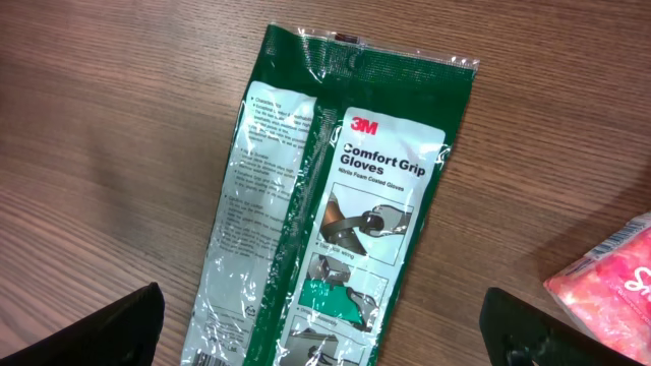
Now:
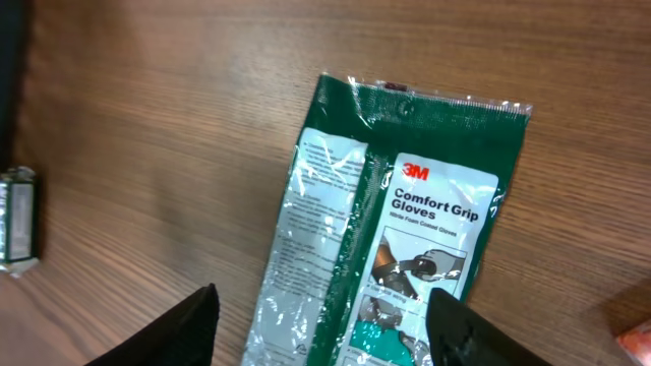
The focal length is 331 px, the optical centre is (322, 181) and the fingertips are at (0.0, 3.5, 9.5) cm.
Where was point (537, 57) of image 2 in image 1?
[486, 11]
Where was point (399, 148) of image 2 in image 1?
[348, 102]
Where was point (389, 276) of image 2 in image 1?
[338, 233]
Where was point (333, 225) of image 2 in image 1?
[281, 183]
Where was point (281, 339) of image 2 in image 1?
[229, 301]
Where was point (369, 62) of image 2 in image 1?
[320, 12]
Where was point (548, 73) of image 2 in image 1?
[495, 28]
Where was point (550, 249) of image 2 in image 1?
[491, 203]
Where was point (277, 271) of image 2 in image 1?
[224, 233]
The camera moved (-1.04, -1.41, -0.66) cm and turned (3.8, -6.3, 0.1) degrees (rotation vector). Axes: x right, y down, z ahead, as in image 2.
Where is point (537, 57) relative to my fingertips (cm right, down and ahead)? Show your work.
Match in image 1: (486, 11)
Lens distortion: small
Corrected for the turn = (486, 11) rotated by (-3.8, 6.3, -0.1) degrees = (528, 28)
Shift in y = 28 - 57 = -29 px
Pixels from centre = 28 - 181 = -153 px
Depth = (focal length × move down - pixels from centre × move ahead) / shift = (331 × (-1.41) - (-153) × (-0.66)) / (-29) = (-466.71 - 100.98) / (-29) = -567.69 / (-29) = 19.6 cm
Right of the camera ≈ 12.9 cm
Down from the camera ≈ -7.5 cm
From the fingertips = (right, down, depth) - fingertips = (12.9, -7.5, 19.6) - (0.0, 3.5, 9.5) = (12.9, -11.0, 10.1) cm
Would closing now pinch that exact spot? no
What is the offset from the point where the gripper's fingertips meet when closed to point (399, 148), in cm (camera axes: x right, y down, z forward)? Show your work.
Match in image 1: (348, 102)
Lens distortion: small
Corrected for the turn = (348, 102) rotated by (-3.8, 6.3, -0.1) degrees = (384, 124)
Shift in y = 124 - 148 = -24 px
Pixels from centre = 124 - 181 = -57 px
Depth = (focal length × move down - pixels from centre × move ahead) / shift = (331 × (-1.41) - (-57) × (-0.66)) / (-24) = (-466.71 - 37.62) / (-24) = -504.33 / (-24) = 21.0 cm
Right of the camera = (x - centre x) × depth / focal length = (399 - 322) × 21.0 / 331 = 4.9 cm
Down from the camera = (y - centre y) × depth / focal length = (148 - 181) × 21.0 / 331 = -2.1 cm
From the fingertips = (right, down, depth) - fingertips = (4.9, -2.1, 21.0) - (0.0, 3.5, 9.5) = (4.9, -5.6, 11.5) cm
Would closing now pinch that exact spot? no
